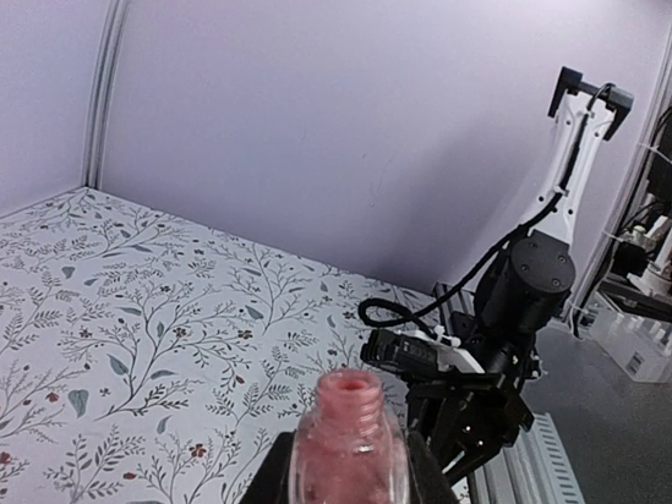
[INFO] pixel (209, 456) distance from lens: 12 in
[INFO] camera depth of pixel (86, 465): 10 in
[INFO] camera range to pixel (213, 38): 26 in
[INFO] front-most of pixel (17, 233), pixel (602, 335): Pixel (17, 233)
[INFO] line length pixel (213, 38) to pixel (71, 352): 22 in
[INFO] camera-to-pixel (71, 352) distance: 14 in
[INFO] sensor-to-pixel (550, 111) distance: 17 in
